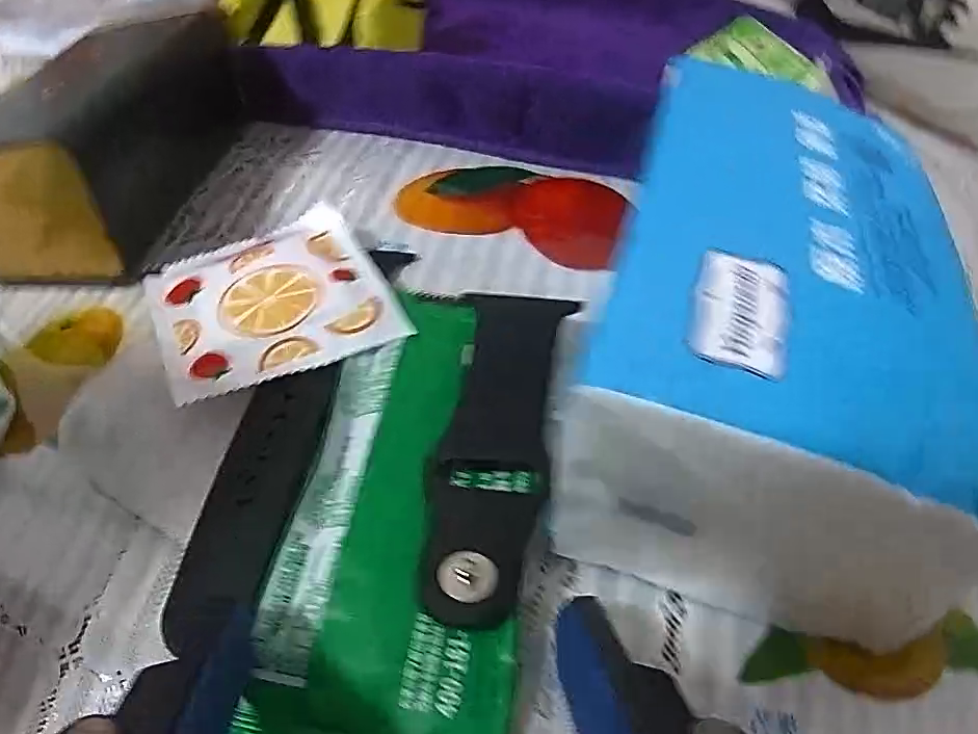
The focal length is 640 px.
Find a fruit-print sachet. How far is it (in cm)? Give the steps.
Pixel: (295, 298)
Edges: (158, 339), (375, 267)
Apparent size = sqrt((375 - 158)^2 + (339 - 267)^2) = 229 px
Physical size ≈ 6.4 cm
Depth = focal length * physical size / apparent size = 640 * 6.4 / 229 = 17.9 cm
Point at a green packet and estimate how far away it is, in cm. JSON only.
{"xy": [359, 683], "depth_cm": 11.4}
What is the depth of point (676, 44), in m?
0.296
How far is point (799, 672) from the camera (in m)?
0.112
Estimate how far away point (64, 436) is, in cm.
16.4
